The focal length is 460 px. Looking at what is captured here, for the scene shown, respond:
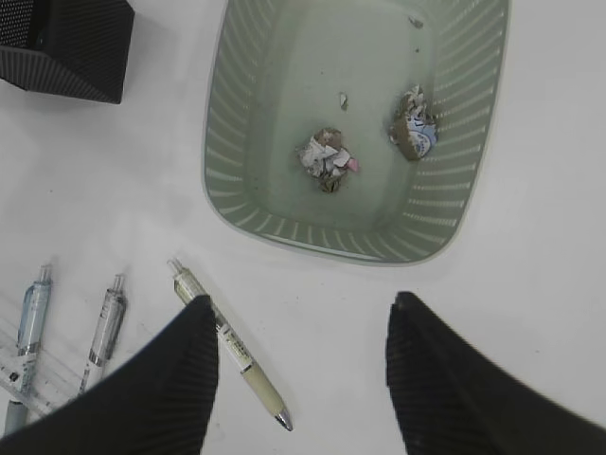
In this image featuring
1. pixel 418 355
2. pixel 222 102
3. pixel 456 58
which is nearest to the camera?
pixel 418 355

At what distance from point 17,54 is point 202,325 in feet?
0.727

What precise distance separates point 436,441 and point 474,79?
9.94 inches

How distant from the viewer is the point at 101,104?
343mm

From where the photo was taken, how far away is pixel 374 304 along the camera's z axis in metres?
0.343

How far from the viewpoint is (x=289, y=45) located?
0.346m

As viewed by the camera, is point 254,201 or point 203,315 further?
point 254,201

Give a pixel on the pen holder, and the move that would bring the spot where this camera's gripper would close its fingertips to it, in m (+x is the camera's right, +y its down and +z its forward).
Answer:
(66, 47), offset (-0.128, -0.114, 0.134)

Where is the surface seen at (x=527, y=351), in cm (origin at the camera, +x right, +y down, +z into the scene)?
(16.4, 10.4, 34.5)

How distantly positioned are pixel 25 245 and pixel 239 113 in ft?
0.598

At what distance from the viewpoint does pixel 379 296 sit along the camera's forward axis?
343 mm

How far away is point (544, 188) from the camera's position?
34.9 cm

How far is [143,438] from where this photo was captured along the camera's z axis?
0.221 ft

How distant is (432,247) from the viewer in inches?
10.40

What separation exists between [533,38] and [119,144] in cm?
31.8

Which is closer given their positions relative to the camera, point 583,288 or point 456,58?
point 456,58

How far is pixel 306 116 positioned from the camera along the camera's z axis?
345 millimetres

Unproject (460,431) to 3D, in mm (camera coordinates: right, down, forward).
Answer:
(24, 34, 72)
